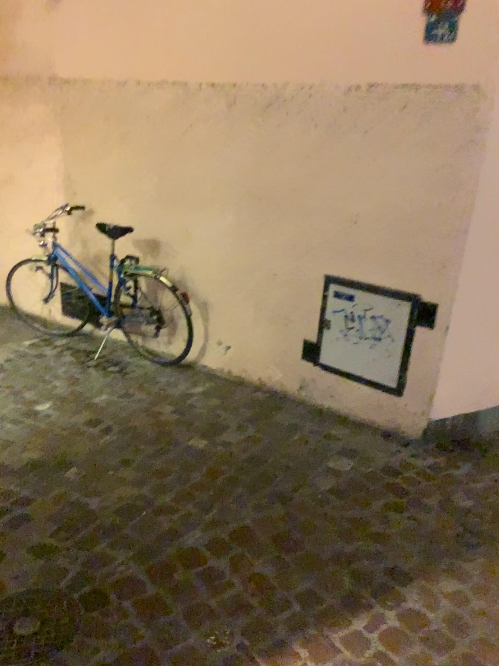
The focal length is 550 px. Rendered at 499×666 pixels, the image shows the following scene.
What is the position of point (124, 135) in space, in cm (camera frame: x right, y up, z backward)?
(-84, 130, -378)

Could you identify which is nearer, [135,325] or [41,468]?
[41,468]

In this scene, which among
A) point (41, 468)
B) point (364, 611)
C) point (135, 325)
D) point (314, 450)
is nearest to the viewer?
point (364, 611)

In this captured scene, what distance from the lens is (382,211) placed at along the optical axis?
2715 mm

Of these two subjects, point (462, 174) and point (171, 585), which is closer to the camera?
point (171, 585)

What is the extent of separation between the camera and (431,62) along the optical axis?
7.97ft

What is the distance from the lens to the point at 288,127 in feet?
9.68

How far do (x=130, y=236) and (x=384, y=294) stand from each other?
1948 mm

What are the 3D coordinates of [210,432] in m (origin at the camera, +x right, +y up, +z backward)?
(-0.19, -0.54, -2.81)

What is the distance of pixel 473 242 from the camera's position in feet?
8.10

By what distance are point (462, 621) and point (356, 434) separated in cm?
119

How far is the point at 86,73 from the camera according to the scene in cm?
389

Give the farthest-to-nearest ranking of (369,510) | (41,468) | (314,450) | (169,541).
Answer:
(314,450) > (41,468) > (369,510) > (169,541)

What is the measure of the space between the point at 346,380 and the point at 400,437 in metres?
0.42

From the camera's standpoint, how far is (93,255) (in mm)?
4043

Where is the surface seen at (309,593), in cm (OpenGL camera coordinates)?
(19, -85, -176)

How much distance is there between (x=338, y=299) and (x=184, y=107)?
154 centimetres

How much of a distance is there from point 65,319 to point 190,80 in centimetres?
224

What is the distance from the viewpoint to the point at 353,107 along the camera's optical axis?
8.84 ft

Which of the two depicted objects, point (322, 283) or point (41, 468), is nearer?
point (41, 468)

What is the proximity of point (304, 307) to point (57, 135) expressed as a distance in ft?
8.28

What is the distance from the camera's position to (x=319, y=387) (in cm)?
315

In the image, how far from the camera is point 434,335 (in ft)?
8.76
